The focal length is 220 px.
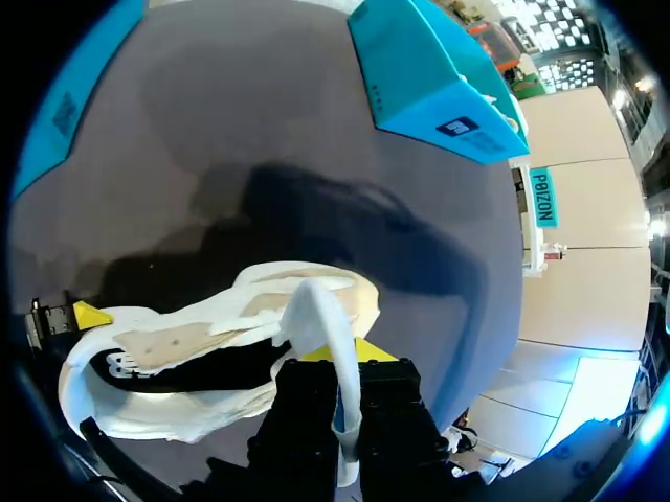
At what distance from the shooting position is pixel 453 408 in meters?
0.389

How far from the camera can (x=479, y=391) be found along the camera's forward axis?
46.9cm

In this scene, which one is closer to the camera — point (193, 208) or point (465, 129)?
point (193, 208)

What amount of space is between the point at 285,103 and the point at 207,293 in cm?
21.5

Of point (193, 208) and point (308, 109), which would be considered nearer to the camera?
point (193, 208)

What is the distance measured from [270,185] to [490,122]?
31.0 cm

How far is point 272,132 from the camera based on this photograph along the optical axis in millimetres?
192

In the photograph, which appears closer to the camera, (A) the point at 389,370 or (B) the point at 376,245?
(A) the point at 389,370

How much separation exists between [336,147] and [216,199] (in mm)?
143

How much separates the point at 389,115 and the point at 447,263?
24.3cm

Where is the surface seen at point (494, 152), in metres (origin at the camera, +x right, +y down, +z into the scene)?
(0.303, -0.220, 0.350)

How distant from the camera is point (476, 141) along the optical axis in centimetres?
30.2

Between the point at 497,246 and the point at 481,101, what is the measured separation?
0.400 meters

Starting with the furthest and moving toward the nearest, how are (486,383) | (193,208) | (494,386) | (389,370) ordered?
1. (494,386)
2. (486,383)
3. (193,208)
4. (389,370)

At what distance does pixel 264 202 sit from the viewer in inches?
7.54

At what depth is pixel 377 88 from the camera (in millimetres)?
236

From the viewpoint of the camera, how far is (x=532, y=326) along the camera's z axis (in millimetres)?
1365

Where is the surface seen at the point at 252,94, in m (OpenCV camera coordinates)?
(-0.107, -0.179, 0.175)

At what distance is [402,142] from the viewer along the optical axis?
28.8 cm

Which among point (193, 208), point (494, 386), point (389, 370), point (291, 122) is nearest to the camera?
point (389, 370)

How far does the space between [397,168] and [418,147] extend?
7.2 cm

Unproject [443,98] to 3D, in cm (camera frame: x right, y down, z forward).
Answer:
(10.5, -17.8, 18.4)

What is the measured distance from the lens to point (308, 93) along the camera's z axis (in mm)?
210
